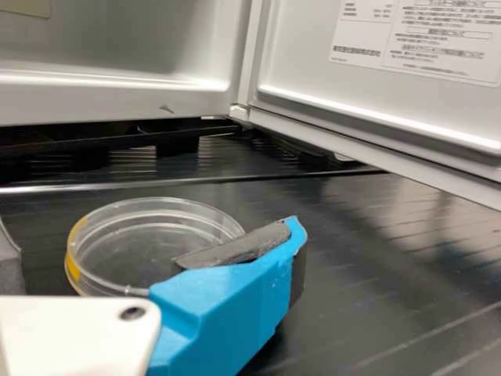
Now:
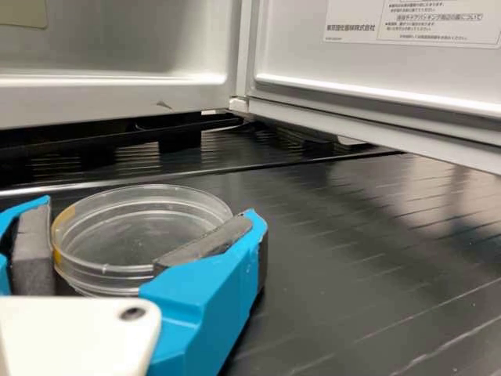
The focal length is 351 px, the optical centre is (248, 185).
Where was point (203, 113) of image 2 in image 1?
[202, 118]
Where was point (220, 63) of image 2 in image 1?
[223, 70]
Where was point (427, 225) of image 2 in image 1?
[418, 249]
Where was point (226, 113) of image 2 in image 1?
[226, 120]
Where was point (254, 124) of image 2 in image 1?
[252, 131]
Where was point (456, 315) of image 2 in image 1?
[446, 344]
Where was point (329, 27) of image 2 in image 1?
[335, 48]
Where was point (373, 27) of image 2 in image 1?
[379, 53]
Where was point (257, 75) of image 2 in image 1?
[260, 86]
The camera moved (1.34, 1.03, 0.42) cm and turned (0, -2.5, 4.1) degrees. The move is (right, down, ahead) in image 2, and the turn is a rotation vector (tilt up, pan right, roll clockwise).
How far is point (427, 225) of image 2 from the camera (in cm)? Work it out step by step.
Match in image 1: (418, 249)
Lens distortion: small
With the camera's turn undone = (418, 249) rotated by (0, 2.5, -4.1) degrees = (442, 237)
Disparity in x = 442 - 427 = 15 px
Pixels from centre = 442 - 248 = 194 px
Depth = (focal length * move right - pixels from centre * move ahead) / disparity = (351 * 1.34 - 194 * 0.42) / 15 = (470.34 - 81.48) / 15 = 388.86 / 15 = 25.9 cm
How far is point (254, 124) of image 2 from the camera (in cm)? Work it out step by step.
Match in image 1: (252, 131)
Lens distortion: small
With the camera's turn undone = (252, 131) rotated by (0, 2.5, -4.1) degrees = (263, 130)
Disparity in x = 263 - 254 = 9 px, too small to triangulate
Estimated depth: about 51.6 cm
